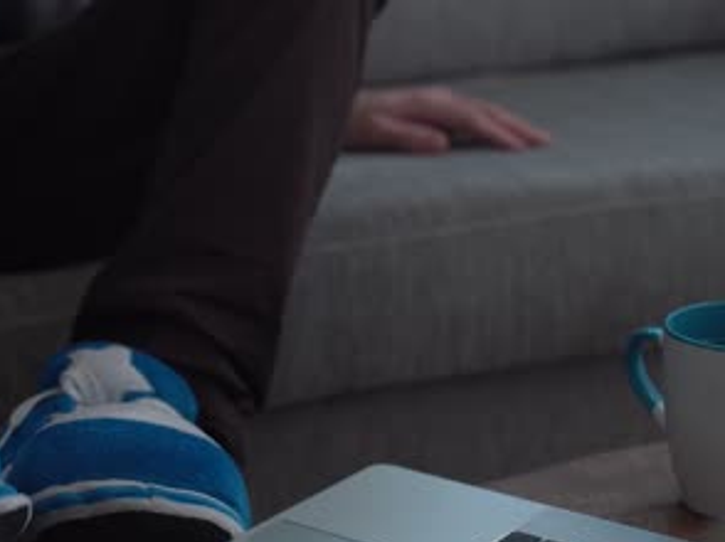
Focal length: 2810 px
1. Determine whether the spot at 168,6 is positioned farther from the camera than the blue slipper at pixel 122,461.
Yep
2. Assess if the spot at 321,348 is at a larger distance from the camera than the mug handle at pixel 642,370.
Yep
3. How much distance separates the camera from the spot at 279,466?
2.27 m
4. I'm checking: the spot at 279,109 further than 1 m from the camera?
Yep
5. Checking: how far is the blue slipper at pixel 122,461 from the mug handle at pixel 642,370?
0.33 m
